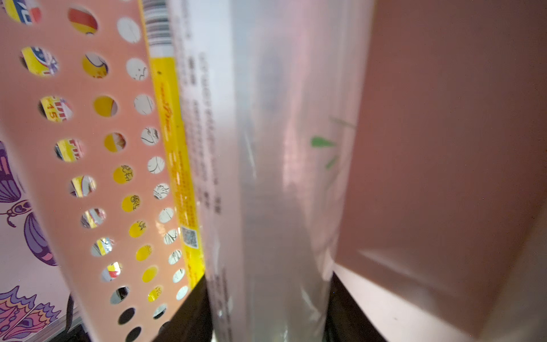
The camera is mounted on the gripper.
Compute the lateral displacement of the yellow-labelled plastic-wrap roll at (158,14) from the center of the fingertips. left: 4.1 cm
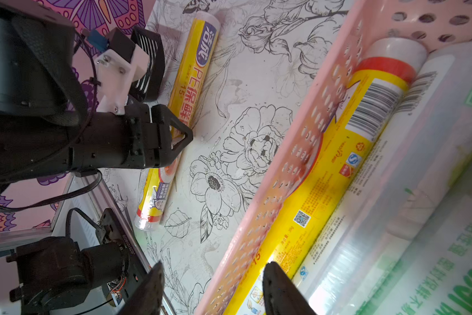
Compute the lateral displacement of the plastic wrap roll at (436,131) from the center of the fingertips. right: 13.8 cm
